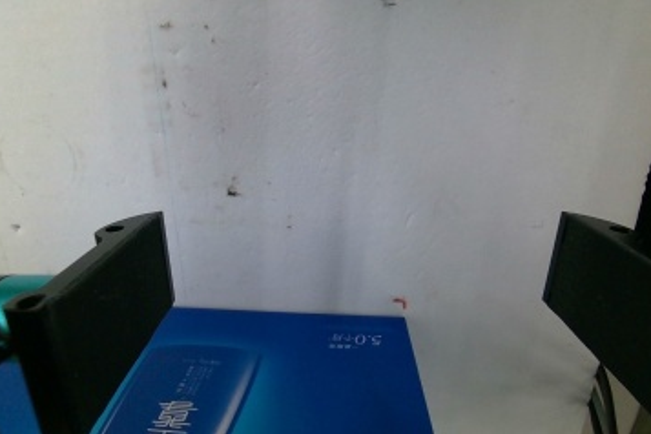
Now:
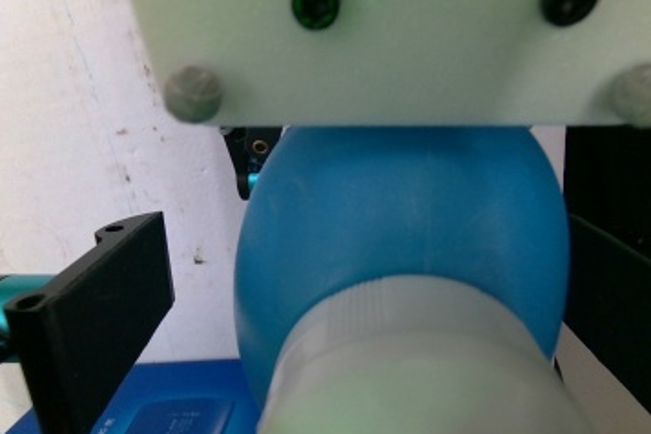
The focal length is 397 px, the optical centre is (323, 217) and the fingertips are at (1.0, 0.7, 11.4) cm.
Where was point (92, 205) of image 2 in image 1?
[117, 110]
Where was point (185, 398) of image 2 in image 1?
[203, 345]
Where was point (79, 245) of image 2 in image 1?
[94, 159]
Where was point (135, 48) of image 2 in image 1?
out of view
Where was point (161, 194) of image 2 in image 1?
[201, 107]
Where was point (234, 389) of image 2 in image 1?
[259, 341]
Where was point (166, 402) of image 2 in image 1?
[180, 347]
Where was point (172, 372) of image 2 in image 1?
[184, 318]
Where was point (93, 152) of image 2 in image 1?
[128, 46]
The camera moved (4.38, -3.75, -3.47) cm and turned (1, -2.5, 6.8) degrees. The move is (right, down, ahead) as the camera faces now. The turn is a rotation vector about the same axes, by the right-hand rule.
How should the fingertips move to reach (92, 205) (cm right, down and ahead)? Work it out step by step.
In image 1: (117, 110)
Lens distortion: small
Without the rotation = (117, 110) rotated by (-1, 2.5, -6.8) degrees = (129, 143)
Shift in y = 143 - 205 = -62 px
Pixels from centre = 143 - 217 = -74 px
Depth = (focal length · move down - pixels from centre · move ahead) / shift = (397 · (-3.75) - (-74) · (-3.47)) / (-62) = (-1488.75 - 256.78) / (-62) = -1745.53 / (-62) = 28.2 cm
Right of the camera = (x - centre x) · depth / focal length = (92 - 323) · 28.2 / 397 = -16.4 cm
Down from the camera = (y - centre y) · depth / focal length = (205 - 217) · 28.2 / 397 = -0.9 cm
Offset = (right, down, depth) - fingertips = (-16.4, -0.9, 28.2) - (1.0, 0.7, 11.4) = (-17.4, -1.6, 16.8) cm
If I closed now, would that point be between the fingertips? no
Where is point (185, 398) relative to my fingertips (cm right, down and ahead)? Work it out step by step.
In image 1: (203, 345)
Lens distortion: small
Without the rotation = (203, 345) rotated by (-1, 2.5, -6.8) degrees = (237, 363)
Shift in x = 237 - 185 = 52 px
Pixels from centre = 237 - 323 = -86 px
Depth = (focal length · move right - pixels from centre · move ahead) / shift = (397 · 4.38 - (-86) · (-3.47)) / 52 = (1738.86 - 298.42) / 52 = 1440.44 / 52 = 27.7 cm
Right of the camera = (x - centre x) · depth / focal length = (185 - 323) · 27.7 / 397 = -9.6 cm
Down from the camera = (y - centre y) · depth / focal length = (398 - 217) · 27.7 / 397 = 12.6 cm
Offset = (right, down, depth) - fingertips = (-9.6, 12.6, 27.7) - (1.0, 0.7, 11.4) = (-10.6, 11.9, 16.3) cm
If I closed now, would that point be between the fingertips? no
